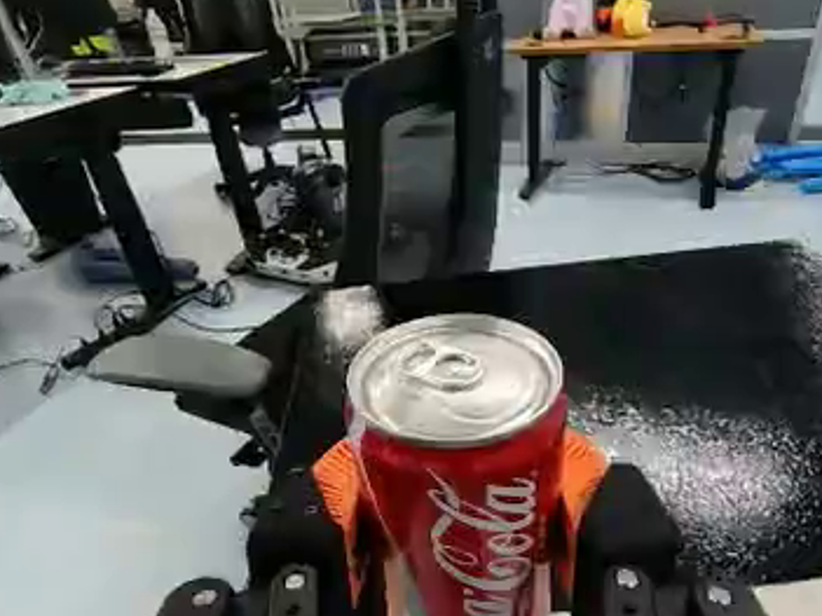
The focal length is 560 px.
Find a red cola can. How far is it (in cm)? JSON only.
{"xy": [453, 397], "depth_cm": 13.9}
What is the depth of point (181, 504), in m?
1.37
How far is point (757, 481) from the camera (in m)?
0.31
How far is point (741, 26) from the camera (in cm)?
252.3
